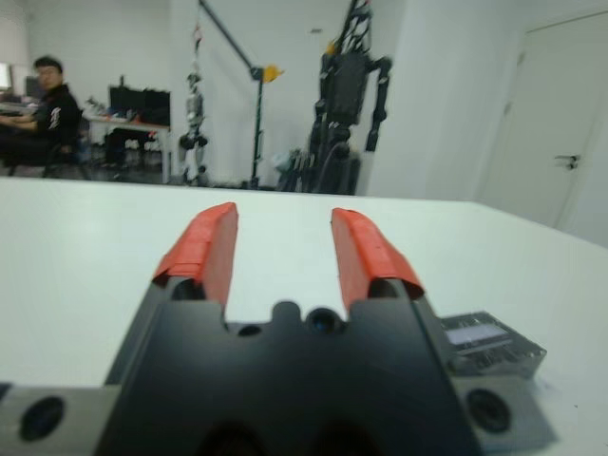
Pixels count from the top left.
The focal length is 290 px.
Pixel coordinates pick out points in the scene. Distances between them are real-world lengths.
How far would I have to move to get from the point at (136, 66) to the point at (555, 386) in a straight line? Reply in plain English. It comes to 3.53 m.
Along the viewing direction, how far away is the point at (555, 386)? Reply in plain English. Its depth is about 0.22 m.
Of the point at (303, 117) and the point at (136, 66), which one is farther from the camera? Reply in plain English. I think the point at (136, 66).
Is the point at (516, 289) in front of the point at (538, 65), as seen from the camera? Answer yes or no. Yes.
